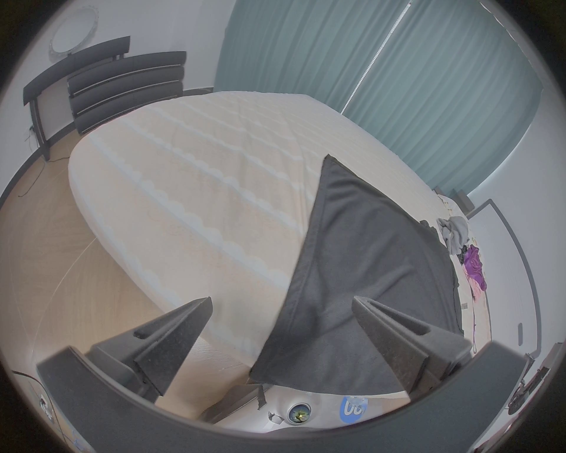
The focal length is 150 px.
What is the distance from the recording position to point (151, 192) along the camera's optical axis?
15.2cm

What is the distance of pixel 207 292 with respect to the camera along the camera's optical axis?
0.428 ft

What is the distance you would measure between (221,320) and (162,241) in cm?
10.0

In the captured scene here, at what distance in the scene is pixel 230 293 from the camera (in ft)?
0.45

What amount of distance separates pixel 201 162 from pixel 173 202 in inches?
3.35

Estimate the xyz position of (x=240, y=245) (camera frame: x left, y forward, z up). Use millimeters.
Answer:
(46, 165, -21)

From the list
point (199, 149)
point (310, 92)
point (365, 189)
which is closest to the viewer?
point (199, 149)

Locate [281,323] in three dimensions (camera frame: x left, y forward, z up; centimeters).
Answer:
(0.1, 13.5, -9.4)

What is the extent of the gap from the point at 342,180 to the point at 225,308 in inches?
12.40

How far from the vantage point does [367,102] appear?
3.487 feet

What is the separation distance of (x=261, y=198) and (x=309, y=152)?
213mm

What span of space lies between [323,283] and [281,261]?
0.184 ft

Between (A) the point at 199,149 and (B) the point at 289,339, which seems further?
(A) the point at 199,149

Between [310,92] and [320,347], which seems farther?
[310,92]

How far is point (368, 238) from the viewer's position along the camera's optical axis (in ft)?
0.80

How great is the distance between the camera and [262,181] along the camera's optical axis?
23.0 centimetres

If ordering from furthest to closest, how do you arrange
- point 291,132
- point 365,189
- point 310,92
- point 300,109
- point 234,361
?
point 310,92 > point 300,109 > point 291,132 > point 365,189 > point 234,361

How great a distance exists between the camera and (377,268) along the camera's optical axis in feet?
0.70

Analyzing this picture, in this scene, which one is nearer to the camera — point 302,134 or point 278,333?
point 278,333

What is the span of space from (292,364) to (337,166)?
38.2cm

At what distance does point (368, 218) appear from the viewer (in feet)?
0.91

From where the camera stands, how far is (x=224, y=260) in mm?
150

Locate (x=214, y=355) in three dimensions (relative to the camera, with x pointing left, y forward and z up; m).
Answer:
(0.066, 0.114, -0.125)
